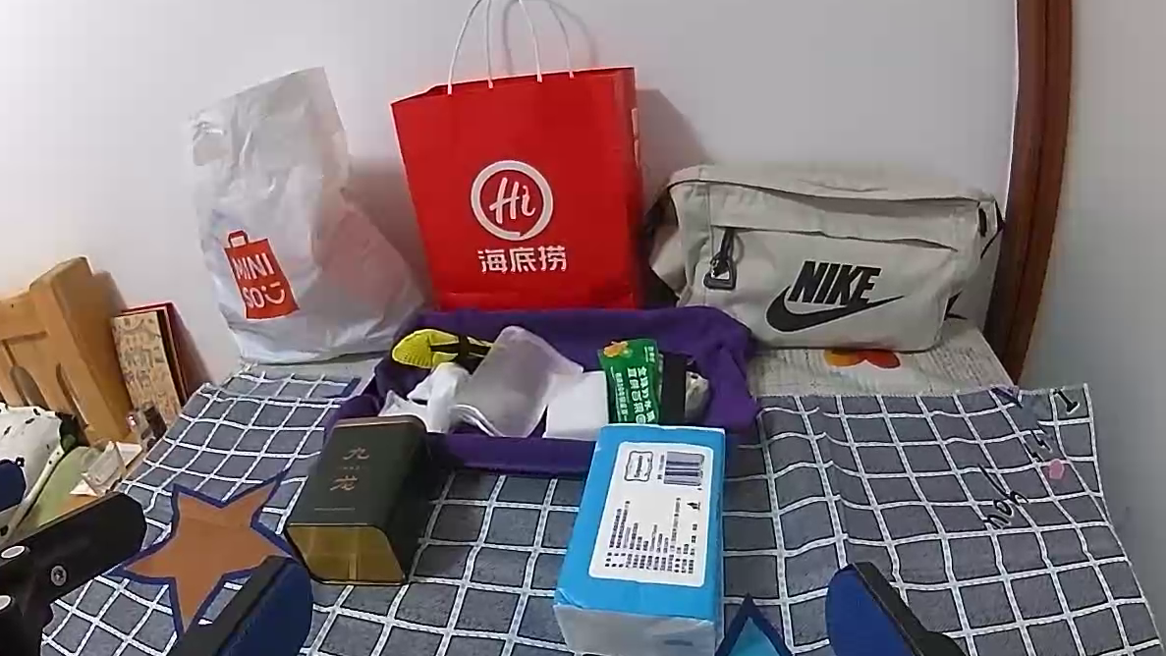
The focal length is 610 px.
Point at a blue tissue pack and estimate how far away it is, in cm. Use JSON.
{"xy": [637, 591], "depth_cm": 31.5}
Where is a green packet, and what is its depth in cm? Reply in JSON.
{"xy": [632, 365], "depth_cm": 52.6}
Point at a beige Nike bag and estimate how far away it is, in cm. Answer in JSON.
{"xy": [805, 254], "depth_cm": 54.7}
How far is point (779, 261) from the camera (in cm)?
55.6
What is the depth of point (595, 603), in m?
0.312
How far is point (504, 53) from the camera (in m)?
0.609
